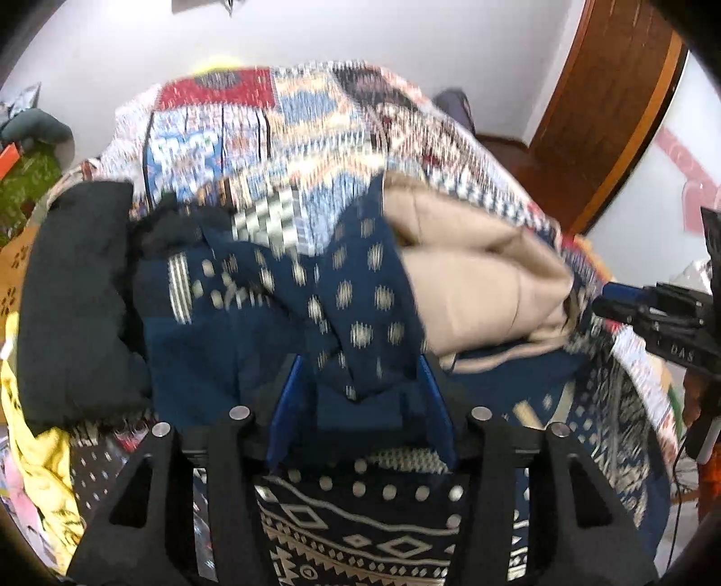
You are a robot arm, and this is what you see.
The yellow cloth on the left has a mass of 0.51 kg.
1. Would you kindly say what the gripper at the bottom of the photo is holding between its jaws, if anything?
Nothing; its jaws are open.
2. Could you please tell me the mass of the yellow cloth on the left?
The yellow cloth on the left has a mass of 0.51 kg.
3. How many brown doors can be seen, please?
One brown door.
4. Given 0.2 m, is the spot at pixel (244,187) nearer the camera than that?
no
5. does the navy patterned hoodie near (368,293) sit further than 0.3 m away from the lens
no
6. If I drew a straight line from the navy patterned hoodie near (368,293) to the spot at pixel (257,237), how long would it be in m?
0.156
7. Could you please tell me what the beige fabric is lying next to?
The beige fabric is lying next to navy fabric with a light pattern.
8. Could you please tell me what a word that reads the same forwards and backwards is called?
A palindrome.
